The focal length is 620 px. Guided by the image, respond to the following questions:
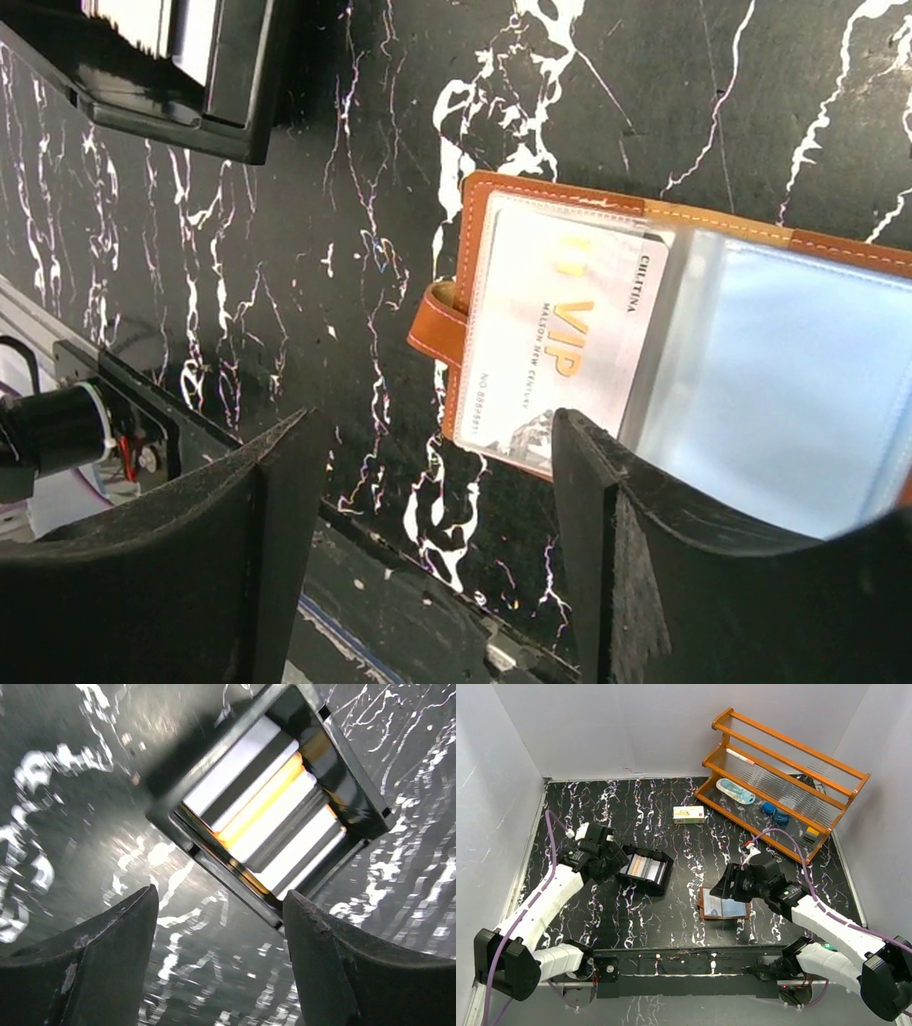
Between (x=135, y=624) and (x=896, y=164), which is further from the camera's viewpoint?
(x=896, y=164)

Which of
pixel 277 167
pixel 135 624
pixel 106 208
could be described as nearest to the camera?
pixel 135 624

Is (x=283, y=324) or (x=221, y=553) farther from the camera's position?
(x=283, y=324)

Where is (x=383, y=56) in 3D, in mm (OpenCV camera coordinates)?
(-29, -115, 250)

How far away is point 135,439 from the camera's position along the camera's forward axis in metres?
0.47

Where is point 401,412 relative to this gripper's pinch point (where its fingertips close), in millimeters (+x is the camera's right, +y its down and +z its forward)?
(-20, 13, 134)

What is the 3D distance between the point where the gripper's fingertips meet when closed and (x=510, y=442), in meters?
0.08

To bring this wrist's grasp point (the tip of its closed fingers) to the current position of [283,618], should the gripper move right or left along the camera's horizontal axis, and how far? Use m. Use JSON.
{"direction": "left", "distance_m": 0.027}

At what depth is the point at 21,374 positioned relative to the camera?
0.62 m

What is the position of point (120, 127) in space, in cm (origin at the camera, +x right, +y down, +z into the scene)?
(-14.1, -9.0, 26.2)

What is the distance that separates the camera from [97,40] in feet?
0.97

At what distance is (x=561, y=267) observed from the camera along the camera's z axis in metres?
0.19

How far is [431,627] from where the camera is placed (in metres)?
0.30

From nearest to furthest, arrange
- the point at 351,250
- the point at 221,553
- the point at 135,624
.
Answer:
1. the point at 135,624
2. the point at 221,553
3. the point at 351,250

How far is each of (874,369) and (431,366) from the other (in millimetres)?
163

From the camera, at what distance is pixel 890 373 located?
0.15 meters

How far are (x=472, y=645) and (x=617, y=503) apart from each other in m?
0.23

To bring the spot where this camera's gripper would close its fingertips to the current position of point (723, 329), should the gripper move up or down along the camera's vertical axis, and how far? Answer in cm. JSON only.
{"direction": "up", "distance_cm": 2.3}

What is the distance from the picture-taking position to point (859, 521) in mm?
160

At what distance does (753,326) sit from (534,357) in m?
0.07

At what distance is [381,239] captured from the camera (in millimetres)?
270

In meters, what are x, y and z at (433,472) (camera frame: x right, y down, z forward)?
(-0.010, 0.058, 0.277)

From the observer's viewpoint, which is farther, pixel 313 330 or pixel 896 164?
pixel 313 330

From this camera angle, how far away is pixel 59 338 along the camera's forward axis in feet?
1.80

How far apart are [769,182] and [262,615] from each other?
16.4 cm

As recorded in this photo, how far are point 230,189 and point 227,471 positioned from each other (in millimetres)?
270

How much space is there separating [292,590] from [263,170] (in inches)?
9.66
